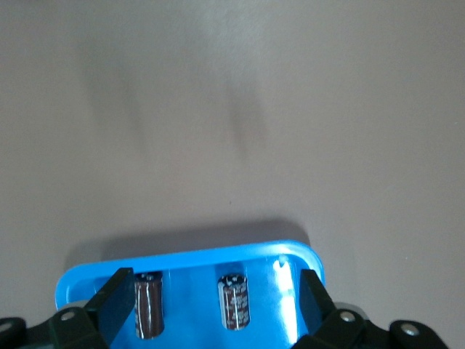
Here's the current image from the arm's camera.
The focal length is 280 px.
Q1. Distance and direction, both horizontal and vertical, from the gripper's aim to the capacitor at (233, 290)?
(A) 1 centimeter right, then 6 centimeters up
(B) 1 centimeter right, then 6 centimeters down
A1. (B)

Q2. How far forward is the capacitor at (233, 290), measured from the fingertips along where the gripper points?
(A) 21 centimeters
(B) 10 centimeters
A2. (B)

